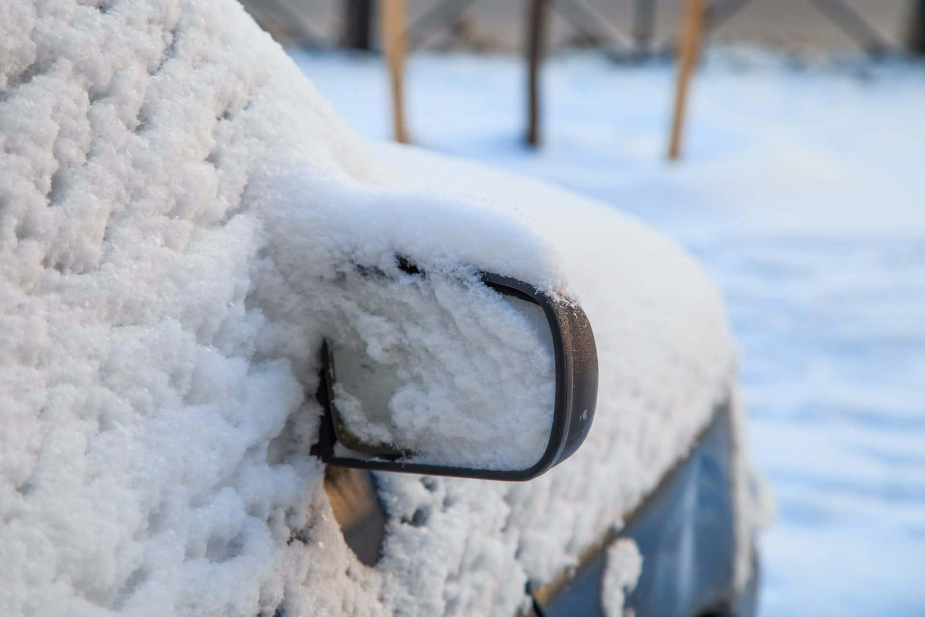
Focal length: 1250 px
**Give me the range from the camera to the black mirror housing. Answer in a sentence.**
The black mirror housing sits 88.2 centimeters from the camera.

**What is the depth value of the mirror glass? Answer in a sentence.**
The distance from the camera to the mirror glass comes out to 93.4 centimeters.

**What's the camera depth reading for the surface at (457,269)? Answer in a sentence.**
The surface at (457,269) is at a depth of 90.1 centimeters.

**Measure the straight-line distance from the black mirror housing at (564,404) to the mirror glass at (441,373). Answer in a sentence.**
Measured point to point, the black mirror housing at (564,404) and the mirror glass at (441,373) are 10.4 centimeters apart.

